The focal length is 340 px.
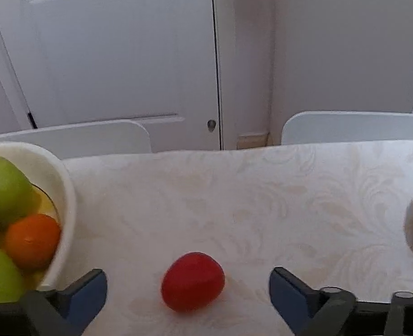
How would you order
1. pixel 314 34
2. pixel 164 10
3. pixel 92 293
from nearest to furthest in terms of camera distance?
pixel 92 293, pixel 314 34, pixel 164 10

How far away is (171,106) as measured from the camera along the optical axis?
4.139 feet

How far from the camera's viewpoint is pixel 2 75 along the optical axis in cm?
108.9

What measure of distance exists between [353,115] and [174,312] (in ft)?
0.65

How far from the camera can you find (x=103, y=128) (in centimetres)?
25.4

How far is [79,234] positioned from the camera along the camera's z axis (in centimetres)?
21.8

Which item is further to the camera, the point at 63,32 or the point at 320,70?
the point at 63,32

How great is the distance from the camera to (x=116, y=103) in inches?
48.67

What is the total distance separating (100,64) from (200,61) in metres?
0.35

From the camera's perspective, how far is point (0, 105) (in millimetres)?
1112

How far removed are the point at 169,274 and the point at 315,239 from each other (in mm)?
99

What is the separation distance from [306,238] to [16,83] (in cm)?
127.7

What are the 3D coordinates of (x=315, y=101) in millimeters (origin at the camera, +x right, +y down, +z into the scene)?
(244, -151, 718)

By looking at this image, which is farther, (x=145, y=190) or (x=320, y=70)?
(x=320, y=70)

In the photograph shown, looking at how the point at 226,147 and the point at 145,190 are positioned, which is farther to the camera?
the point at 226,147

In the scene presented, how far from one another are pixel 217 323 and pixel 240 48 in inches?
41.78

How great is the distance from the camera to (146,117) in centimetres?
129.2

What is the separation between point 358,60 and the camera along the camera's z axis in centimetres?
46.7

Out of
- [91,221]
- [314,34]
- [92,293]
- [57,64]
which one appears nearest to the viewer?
[92,293]

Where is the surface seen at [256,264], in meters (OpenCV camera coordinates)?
(0.031, 0.058, 0.197)

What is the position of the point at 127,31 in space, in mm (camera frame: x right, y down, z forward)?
(-259, -465, 1042)

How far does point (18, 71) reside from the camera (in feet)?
3.60

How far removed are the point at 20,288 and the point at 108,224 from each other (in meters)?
0.08
